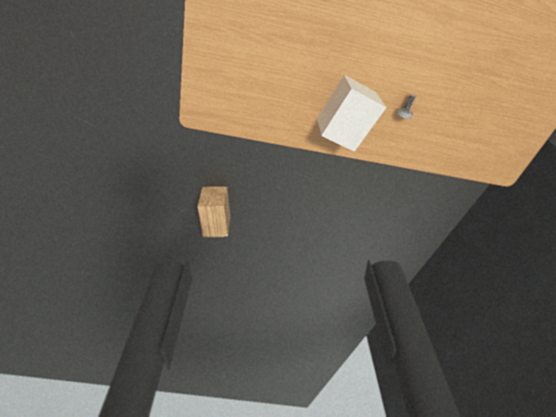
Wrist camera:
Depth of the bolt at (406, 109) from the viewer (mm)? I'd estimate 436 mm.
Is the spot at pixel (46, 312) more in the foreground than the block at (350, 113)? nope
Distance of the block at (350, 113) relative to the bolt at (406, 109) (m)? Best guess: 0.086 m.
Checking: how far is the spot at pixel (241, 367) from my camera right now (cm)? That's 83.8 cm.
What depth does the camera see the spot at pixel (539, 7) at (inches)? About 15.0 in.
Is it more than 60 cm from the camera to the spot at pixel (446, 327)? yep
